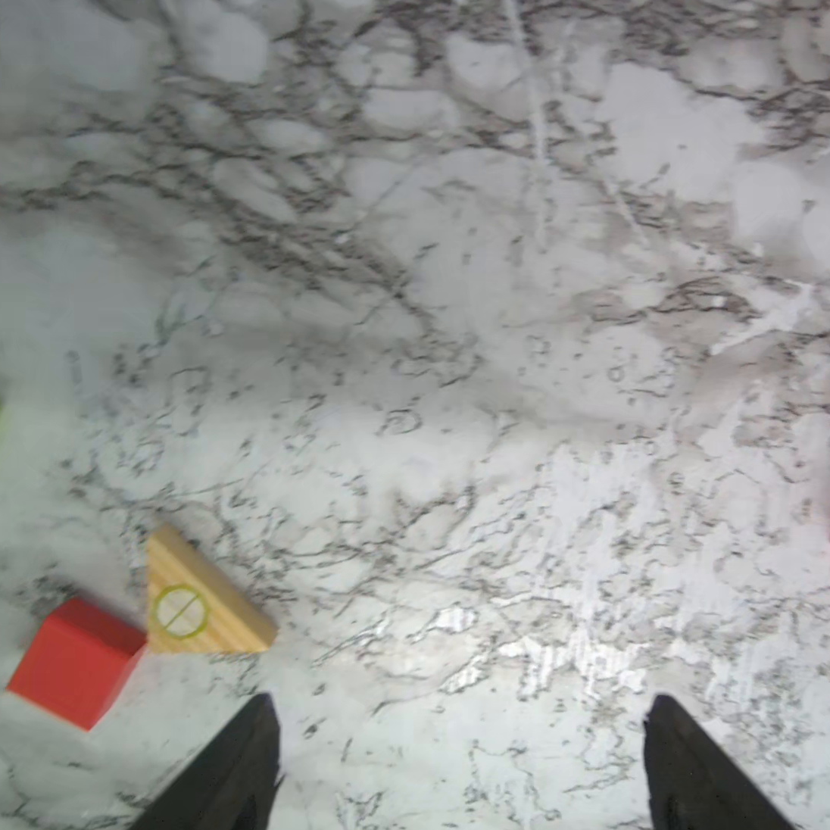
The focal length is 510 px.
<question>If the tan triangle were pushed sideways toward the image's nearest edge, would it go right or left?</question>
<answer>Left.</answer>
<question>Should a hand pushing the tan triangle toward the gripper rest on its left side, camera's view?</question>
<answer>Yes.</answer>
